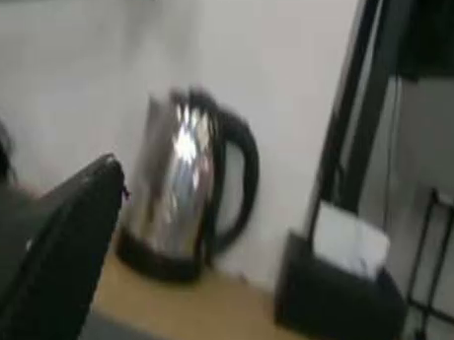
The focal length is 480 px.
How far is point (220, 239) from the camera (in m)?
0.848
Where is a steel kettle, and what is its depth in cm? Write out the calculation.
Location: (170, 233)
Edge pixels: (134, 172), (253, 203)
Apparent size = √((253 - 134)² + (203 - 172)²) = 123 px
True size ≈ 20.4 cm
Distance = focal length · true size / apparent size = 480 · 20.4 / 123 = 79.6 cm
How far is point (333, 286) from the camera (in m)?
0.774
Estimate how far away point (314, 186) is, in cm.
88.9
